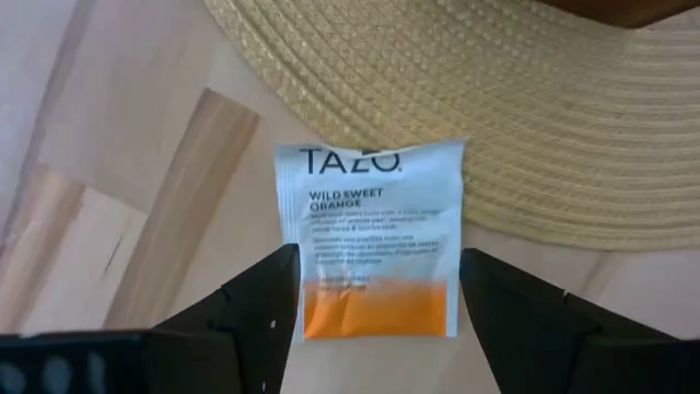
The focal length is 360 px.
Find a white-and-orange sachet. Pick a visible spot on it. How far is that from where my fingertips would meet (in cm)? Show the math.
Where the fingertips would meet: pixel (386, 262), depth ≈ 11.0 cm
White-and-orange sachet: pixel (370, 241), depth ≈ 13.0 cm
Forward = object depth - fingertip depth = 13.0 - 11.0 = 2.0 cm
Right of the fingertips ≈ -0.4 cm
Down from the fingertips ≈ -0.4 cm
Straight-line distance = √(forward² + right² + down²) = √(2.0² + (-0.4)² + (-0.4)²) = 2.1 cm
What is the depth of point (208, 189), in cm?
12.9
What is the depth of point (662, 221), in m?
0.13
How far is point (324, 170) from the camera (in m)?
0.12
